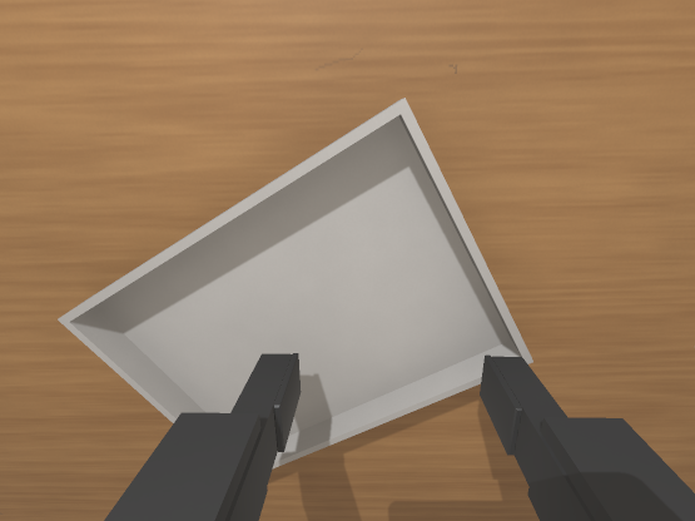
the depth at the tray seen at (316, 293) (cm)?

14

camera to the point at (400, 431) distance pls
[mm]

176

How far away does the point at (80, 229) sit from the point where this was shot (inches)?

6

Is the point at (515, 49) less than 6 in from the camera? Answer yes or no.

Yes.

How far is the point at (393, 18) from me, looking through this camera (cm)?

11

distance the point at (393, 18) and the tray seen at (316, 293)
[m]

0.10

